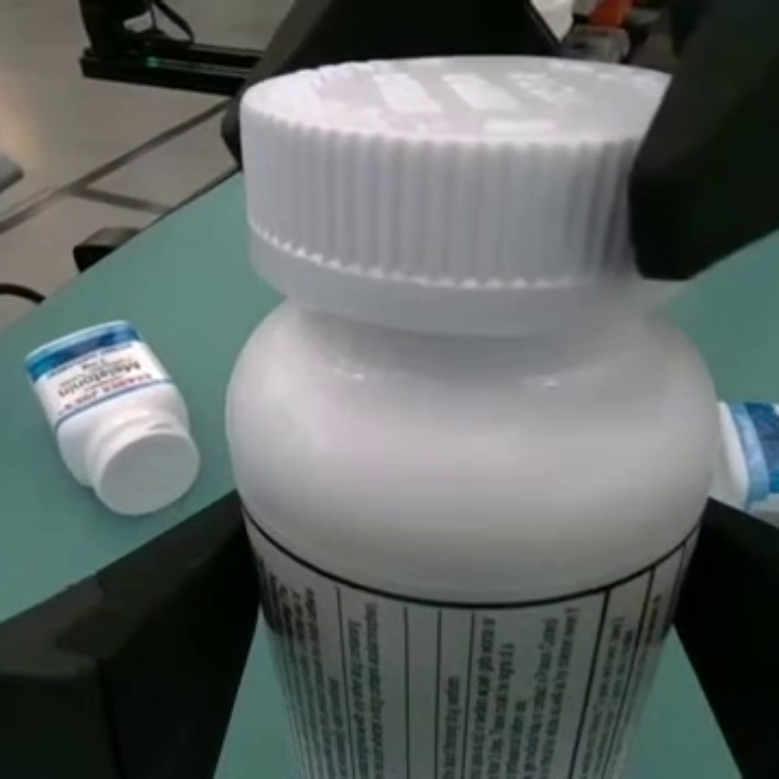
(1) From the camera's view, the space between the white bottle @ column 474, row 410 and the white-lidded bottle @ column 109, row 397 lies on which side of the white-lidded bottle @ column 109, row 397, left or right?
Solution: right
(2) Going to the white-lidded bottle @ column 109, row 397 after the white bottle @ column 474, row 410, would the gripper head right or left?
Solution: left
(3) Pulled directly away from the camera, would the white bottle @ column 474, row 410 lead the way ahead of the white-lidded bottle @ column 109, row 397?
Solution: no
